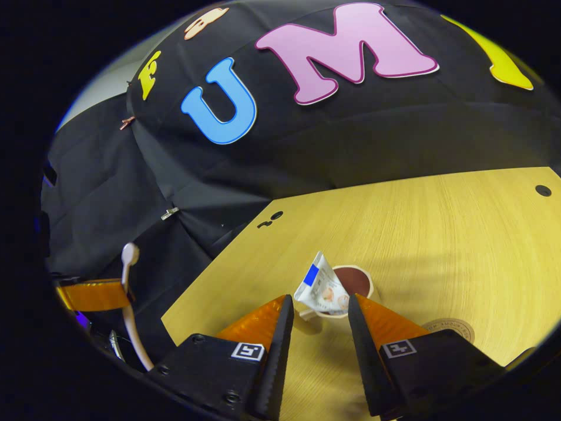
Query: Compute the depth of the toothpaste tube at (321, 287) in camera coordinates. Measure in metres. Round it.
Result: 0.14 m
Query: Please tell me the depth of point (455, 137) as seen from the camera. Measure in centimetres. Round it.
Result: 27 cm
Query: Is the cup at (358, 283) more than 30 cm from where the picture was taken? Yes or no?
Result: no
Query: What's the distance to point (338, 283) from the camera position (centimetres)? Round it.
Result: 16 cm
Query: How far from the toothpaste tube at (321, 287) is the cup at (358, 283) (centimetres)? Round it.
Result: 8 cm
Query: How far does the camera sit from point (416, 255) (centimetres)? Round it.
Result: 24 cm
